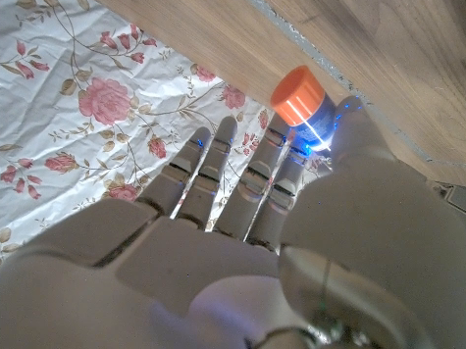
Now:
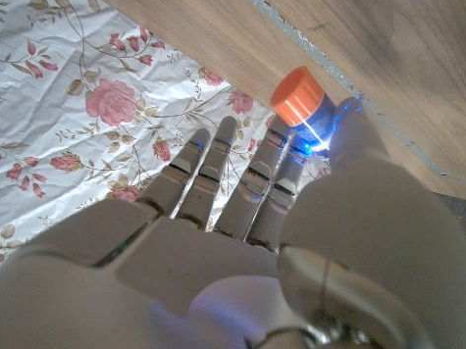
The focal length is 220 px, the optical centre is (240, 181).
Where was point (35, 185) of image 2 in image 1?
[30, 187]
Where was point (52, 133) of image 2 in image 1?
[46, 134]
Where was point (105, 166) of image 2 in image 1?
[101, 165]
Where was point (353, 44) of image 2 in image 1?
[342, 35]
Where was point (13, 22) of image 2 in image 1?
[0, 21]
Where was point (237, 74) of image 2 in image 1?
[229, 69]
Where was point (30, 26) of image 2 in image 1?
[19, 26]
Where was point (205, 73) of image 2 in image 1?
[197, 69]
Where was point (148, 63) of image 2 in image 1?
[140, 60]
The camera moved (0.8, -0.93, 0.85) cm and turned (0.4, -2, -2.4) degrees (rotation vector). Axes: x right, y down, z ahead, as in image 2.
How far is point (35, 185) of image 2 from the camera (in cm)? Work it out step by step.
Match in image 1: (30, 187)
Lens distortion: small
Corrected for the turn = (30, 187) rotated by (-0.4, 2, 2.4) degrees = (44, 180)
Disparity in x = 44 - 35 = 9 px, too small to triangulate
Depth ≈ 38.4 cm
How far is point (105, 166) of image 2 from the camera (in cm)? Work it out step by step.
Match in image 1: (101, 165)
Lens distortion: small
Corrected for the turn = (101, 165) rotated by (-0.4, 2, 2.4) degrees = (112, 161)
Disparity in x = 112 - 105 = 7 px, too small to triangulate
Depth ≈ 43.0 cm
